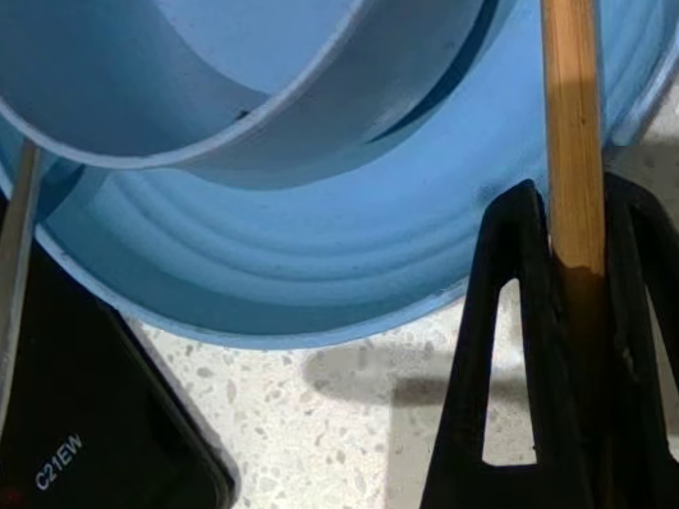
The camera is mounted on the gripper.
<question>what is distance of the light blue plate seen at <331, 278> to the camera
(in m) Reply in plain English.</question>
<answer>The camera's distance to the light blue plate seen at <331, 278> comes out to 0.197 m.</answer>
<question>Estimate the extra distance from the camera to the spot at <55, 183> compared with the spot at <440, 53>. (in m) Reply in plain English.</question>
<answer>The depth of the spot at <55, 183> exceeds that of the spot at <440, 53> by 0.060 m.</answer>
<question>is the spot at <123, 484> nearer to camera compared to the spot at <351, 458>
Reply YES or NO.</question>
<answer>NO</answer>
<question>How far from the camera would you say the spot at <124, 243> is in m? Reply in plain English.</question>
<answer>From where the picture was taken, the spot at <124, 243> is about 0.224 m away.</answer>
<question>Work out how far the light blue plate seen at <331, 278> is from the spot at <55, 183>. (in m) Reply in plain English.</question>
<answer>Between the light blue plate seen at <331, 278> and the spot at <55, 183>, the distance is 0.081 m.</answer>
